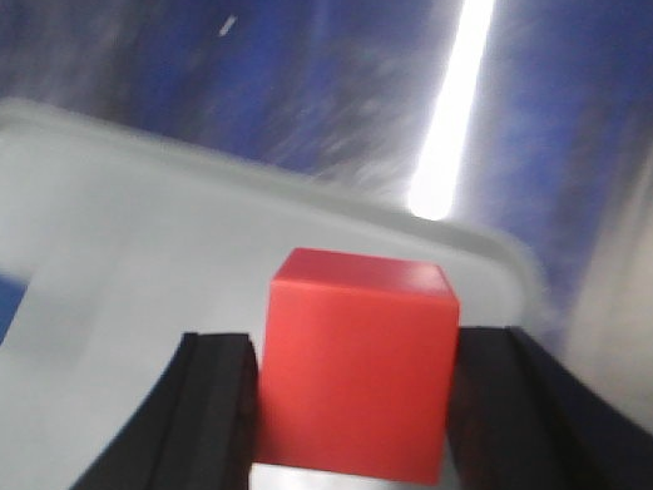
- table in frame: yes
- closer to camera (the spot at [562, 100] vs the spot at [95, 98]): the spot at [562, 100]
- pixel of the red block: [357, 364]
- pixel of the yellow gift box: not found
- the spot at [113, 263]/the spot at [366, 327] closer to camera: the spot at [366, 327]
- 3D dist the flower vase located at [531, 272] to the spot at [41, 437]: not in the image
